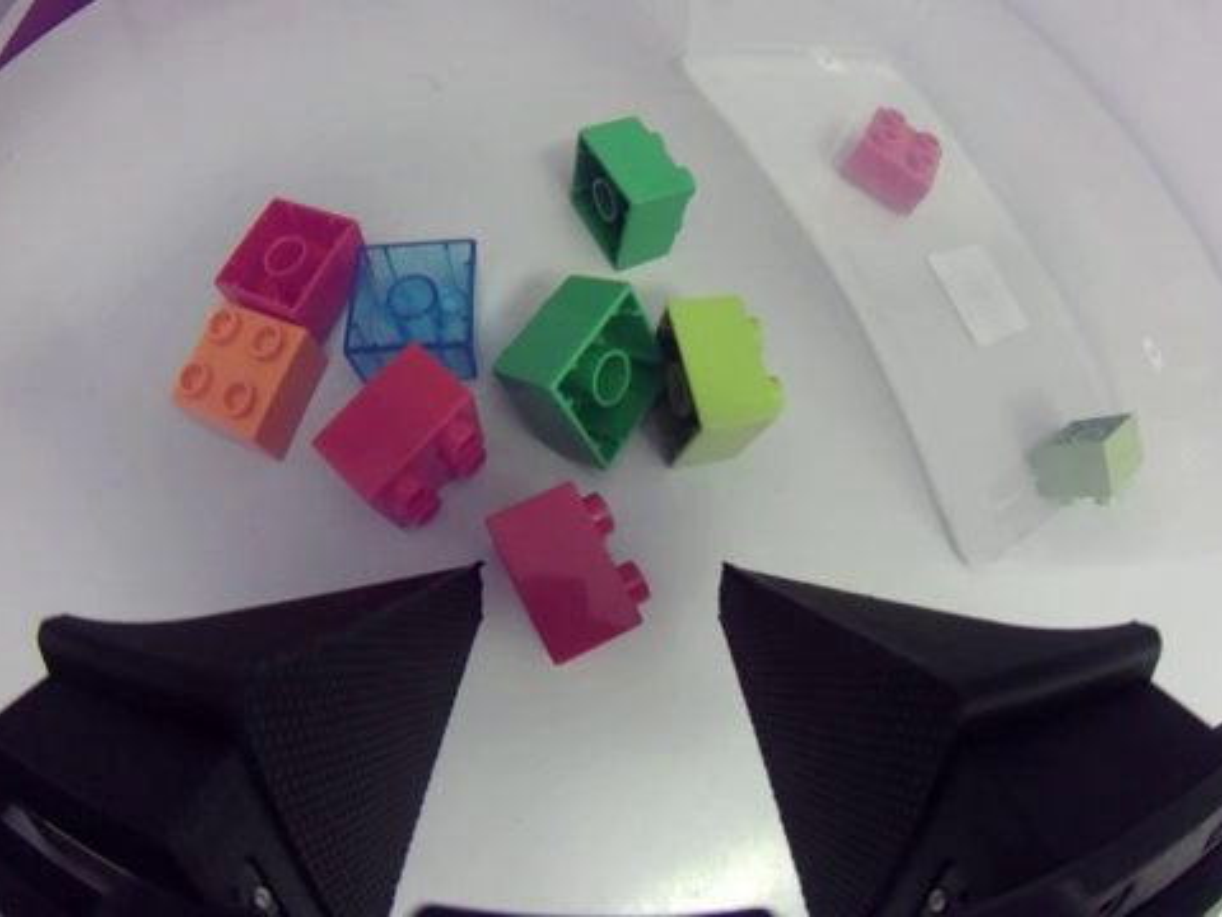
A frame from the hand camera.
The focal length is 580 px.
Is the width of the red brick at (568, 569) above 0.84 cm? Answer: yes
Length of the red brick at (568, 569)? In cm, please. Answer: About 3.2 cm, I think.
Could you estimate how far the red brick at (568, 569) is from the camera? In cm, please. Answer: That's 10.9 cm.
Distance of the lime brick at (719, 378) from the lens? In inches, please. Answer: It's roughly 4.9 in from the lens.
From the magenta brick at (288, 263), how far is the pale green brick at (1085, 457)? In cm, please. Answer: I'd say 25.3 cm.
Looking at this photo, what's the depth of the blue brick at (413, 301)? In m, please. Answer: I'd say 0.135 m.
